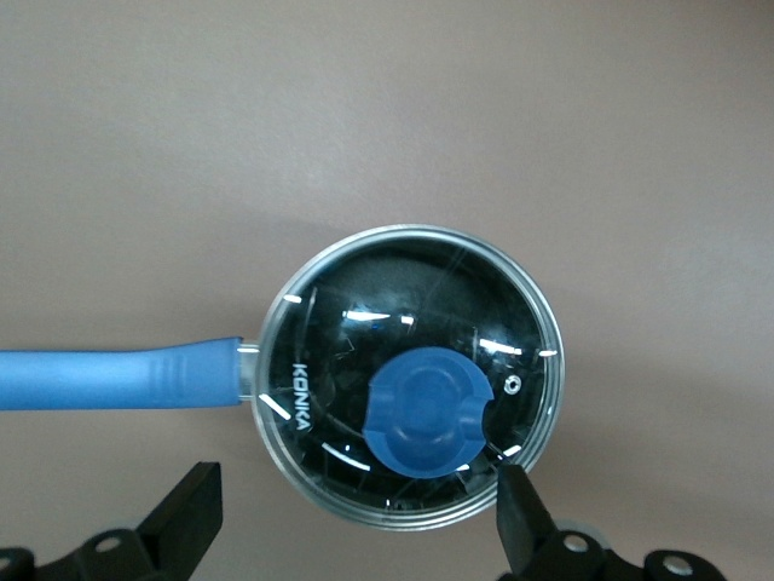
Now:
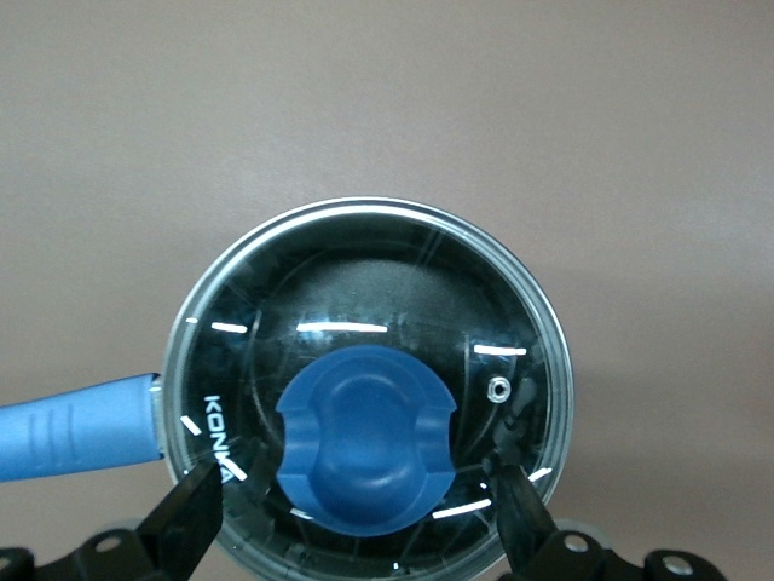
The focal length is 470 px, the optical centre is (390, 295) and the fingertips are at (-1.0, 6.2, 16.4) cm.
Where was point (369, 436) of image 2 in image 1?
[427, 410]
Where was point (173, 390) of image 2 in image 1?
[265, 354]
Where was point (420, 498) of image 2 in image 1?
[459, 456]
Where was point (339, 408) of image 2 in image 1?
[409, 388]
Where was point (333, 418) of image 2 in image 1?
[404, 394]
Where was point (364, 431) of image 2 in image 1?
[424, 406]
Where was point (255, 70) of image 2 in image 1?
[333, 82]
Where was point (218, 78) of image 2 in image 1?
[300, 83]
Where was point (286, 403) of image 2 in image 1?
[377, 381]
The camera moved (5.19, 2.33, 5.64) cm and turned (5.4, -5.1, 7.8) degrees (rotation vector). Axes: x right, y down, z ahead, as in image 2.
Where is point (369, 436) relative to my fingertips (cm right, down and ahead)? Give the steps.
Same point in image 1: (427, 410)
Lens distortion: small
Without the rotation = (427, 410) rotated by (-5.4, 5.1, -7.8) degrees = (490, 451)
Shift in x = 490 − 369 = 121 px
Pixels from centre = 490 − 390 = 100 px
Depth = (focal length × move right − pixels from centre × move ahead) ÷ shift = (470 × 5.19 − 100 × 5.64) ÷ 121 = (2439.3 − 564) ÷ 121 = 1875.3 ÷ 121 = 15.5 cm
Right of the camera = (x − centre x) × depth ÷ focal length = (369 − 390) × 15.5 ÷ 470 = -0.7 cm
Down from the camera = (y − centre y) × depth ÷ focal length = (436 − 295) × 15.5 ÷ 470 = 4.7 cm
Offset = (right, down, depth) − fingertips = (-0.7, 4.7, 15.5) − (-1.0, 6.2, 16.4) = (0.3, -1.5, -0.9) cm
Would closing now pinch that exact spot? maybe
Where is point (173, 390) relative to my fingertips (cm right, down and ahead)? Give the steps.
Same point in image 1: (265, 354)
Lens distortion: small
Without the rotation = (265, 354) rotated by (-5.4, 5.1, -7.8) degrees = (319, 412)
Shift in x = 319 − 173 = 146 px
Pixels from centre = 319 − 390 = -71 px
Depth = (focal length × move right − pixels from centre × move ahead) ÷ shift = (470 × 5.19 − (-71) × 5.64) ÷ 146 = (2439.3 − (-400.44)) ÷ 146 = 2839.74 ÷ 146 = 19.5 cm
Right of the camera = (x − centre x) × depth ÷ focal length = (173 − 390) × 19.5 ÷ 470 = -9.0 cm
Down from the camera = (y − centre y) × depth ÷ focal length = (390 − 295) × 19.5 ÷ 470 = 3.9 cm
Offset = (right, down, depth) − fingertips = (-9.0, 3.9, 19.5) − (-1.0, 6.2, 16.4) = (-8.0, -2.3, 3.1) cm
Would closing now pinch that exact spot? no
